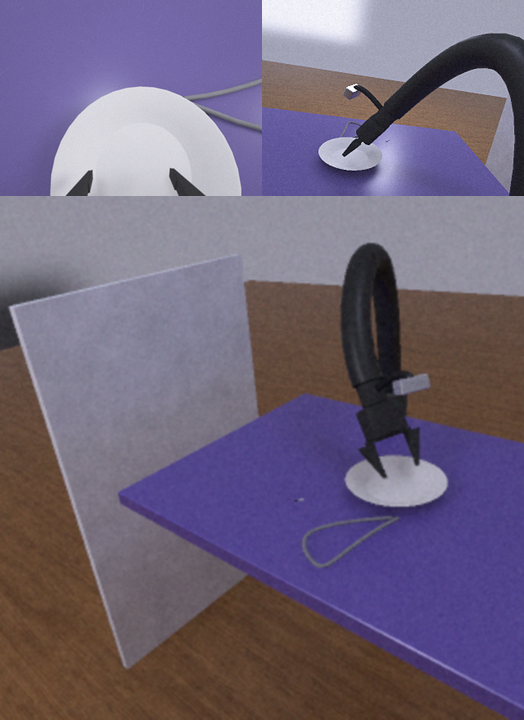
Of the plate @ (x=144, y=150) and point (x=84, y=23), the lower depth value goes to the plate @ (x=144, y=150).
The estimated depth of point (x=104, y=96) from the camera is 0.172 meters.
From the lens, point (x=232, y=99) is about 0.198 meters away.
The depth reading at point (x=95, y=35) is 0.227 meters.
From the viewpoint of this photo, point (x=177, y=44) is 0.225 meters away.
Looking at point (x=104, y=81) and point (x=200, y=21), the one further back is point (x=200, y=21).
